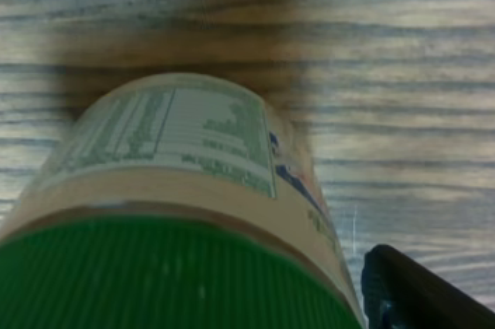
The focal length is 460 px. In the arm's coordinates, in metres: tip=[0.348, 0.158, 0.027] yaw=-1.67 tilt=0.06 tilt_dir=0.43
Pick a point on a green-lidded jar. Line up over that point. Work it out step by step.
Green-lidded jar: at (161, 251)
Going straight down, the gripper lands at: (200, 181)
Offset right in the picture ~ -0.004 m
Offset up in the picture ~ 0.026 m (as if seen from straight overhead; perspective puts the point's pixel below the landing spot)
Picture right, in the arm's axes = (cos(yaw), sin(yaw)) = (cos(-1.67), sin(-1.67)) = (-0.099, -0.995)
Picture up, in the arm's axes = (-sin(yaw), cos(yaw)) = (0.995, -0.099)
Move = offset right * picture right + offset up * picture up = -0.004 * (-0.099, -0.995) + 0.026 * (0.995, -0.099) = (0.026, 0.001) m
New position = tip + move = (0.348, 0.158) + (0.026, 0.001) = (0.374, 0.159) m
Distance to move = sqrt(0.026**2 + 0.001**2) = 0.026 m
Already lined up (within 0.02 m)? 0.026 >= 0.02, so no
